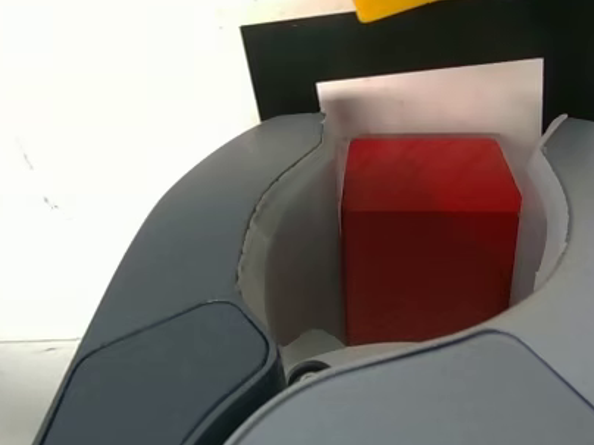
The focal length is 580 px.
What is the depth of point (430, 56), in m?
0.15
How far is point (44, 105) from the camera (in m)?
0.17
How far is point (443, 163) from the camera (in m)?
0.15
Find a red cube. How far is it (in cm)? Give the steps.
Location: (431, 203)
Endpoints: (343, 240), (515, 240)
Size in pixels = 515 - 343 = 172 px
True size: about 3.8 cm
Distance from the camera = focal length * true size / size in pixels = 580 * 3.8 / 172 = 12.8 cm
